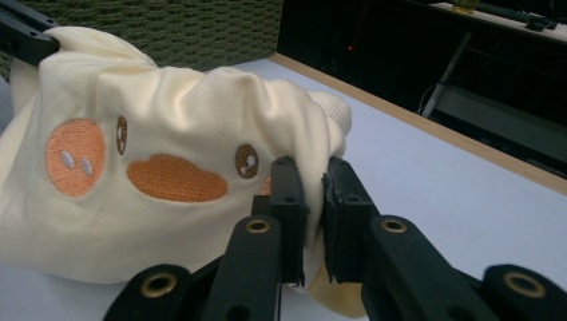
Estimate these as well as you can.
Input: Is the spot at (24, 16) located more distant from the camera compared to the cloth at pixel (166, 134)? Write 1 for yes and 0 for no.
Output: 1
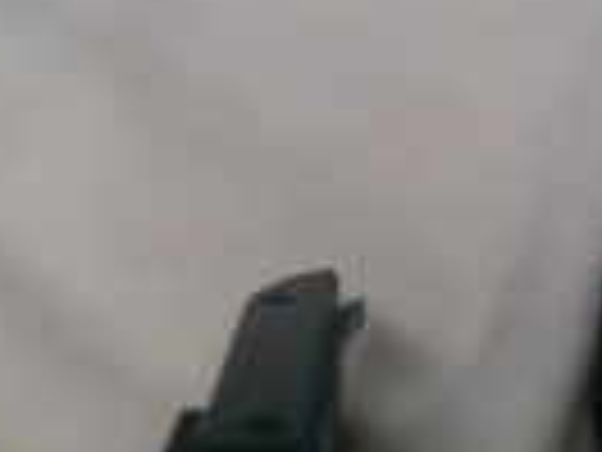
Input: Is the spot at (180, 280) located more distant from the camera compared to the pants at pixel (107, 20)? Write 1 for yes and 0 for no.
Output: 0
